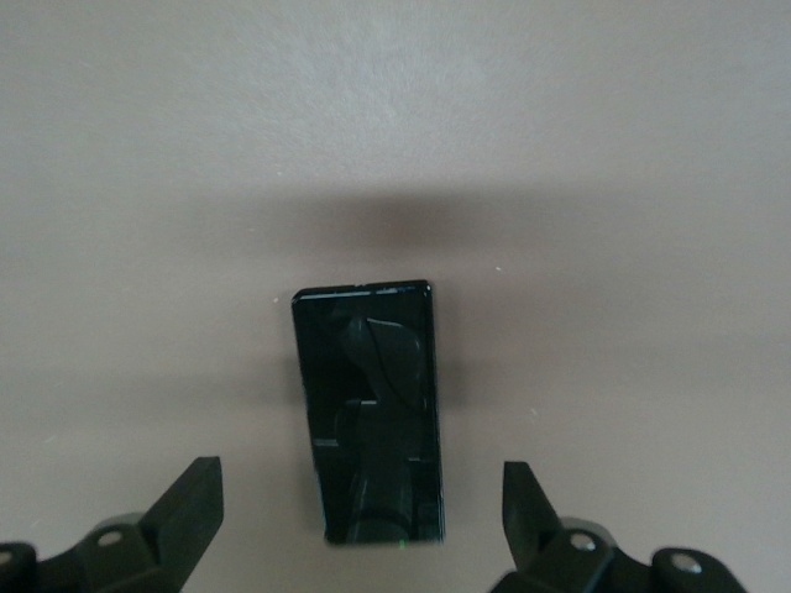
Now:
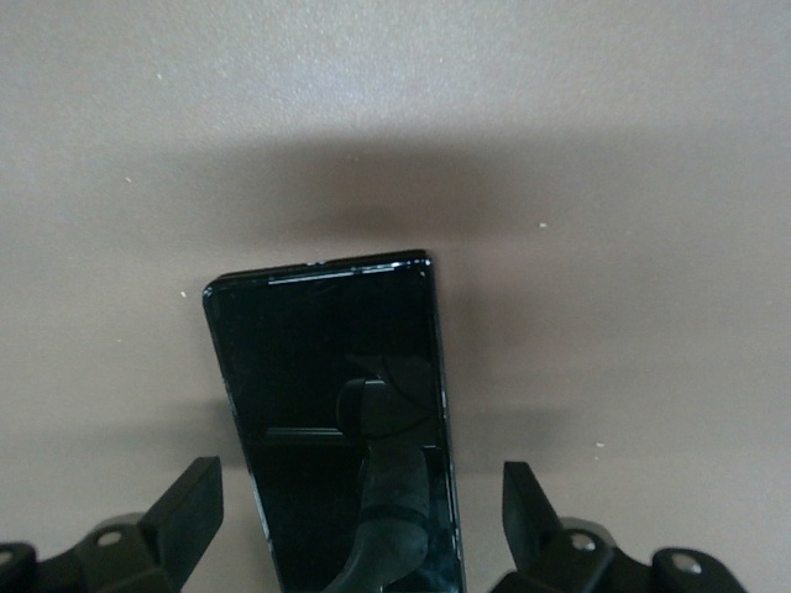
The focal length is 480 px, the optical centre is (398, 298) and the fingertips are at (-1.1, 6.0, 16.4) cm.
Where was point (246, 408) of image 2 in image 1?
[310, 375]
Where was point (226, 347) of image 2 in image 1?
[302, 337]
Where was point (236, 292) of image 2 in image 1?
[312, 300]
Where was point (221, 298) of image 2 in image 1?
[302, 304]
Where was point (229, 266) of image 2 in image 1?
[291, 275]
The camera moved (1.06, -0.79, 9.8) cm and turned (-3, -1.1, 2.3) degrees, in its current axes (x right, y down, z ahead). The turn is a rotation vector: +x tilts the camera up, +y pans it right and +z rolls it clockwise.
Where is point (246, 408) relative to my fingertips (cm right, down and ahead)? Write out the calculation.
In image 1: (310, 375)
Lens distortion: small
With the camera's turn undone = (310, 375) rotated by (3, 1.1, -2.3) degrees = (323, 352)
Parallax in x = 323 − 246 = 77 px
Pixels from centre = 323 − 398 = -75 px
Depth = (focal length × move right − pixels from centre × move ahead) / parallax = (480 × 1.06 − (-75) × 9.8) / 77 = (508.8 − (-735)) / 77 = 1243.8 / 77 = 16.2 cm
Right of the camera = (x − centre x) × depth / focal length = (246 − 398) × 16.2 / 480 = -5.1 cm
Down from the camera = (y − centre y) × depth / focal length = (408 − 298) × 16.2 / 480 = 3.7 cm
Offset = (right, down, depth) − fingertips = (-5.1, 3.7, 16.2) − (-1.1, 6.0, 16.4) = (-4.0, -2.3, -0.2) cm
Between the fingers? no
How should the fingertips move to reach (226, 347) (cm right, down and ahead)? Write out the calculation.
In image 1: (302, 337)
Lens distortion: small
With the camera's turn undone = (302, 337) rotated by (3, 1.1, -2.3) degrees = (313, 315)
Parallax in x = 313 − 226 = 87 px
Pixels from centre = 313 − 398 = -85 px
Depth = (focal length × move right − pixels from centre × move ahead) / parallax = (480 × 1.06 − (-85) × 9.8) / 87 = (508.8 − (-833)) / 87 = 1341.8 / 87 = 15.4 cm
Right of the camera = (x − centre x) × depth / focal length = (226 − 398) × 15.4 / 480 = -5.5 cm
Down from the camera = (y − centre y) × depth / focal length = (347 − 298) × 15.4 / 480 = 1.6 cm
Offset = (right, down, depth) − fingertips = (-5.5, 1.6, 15.4) − (-1.1, 6.0, 16.4) = (-4.4, -4.4, -1.0) cm
Between the fingers? no
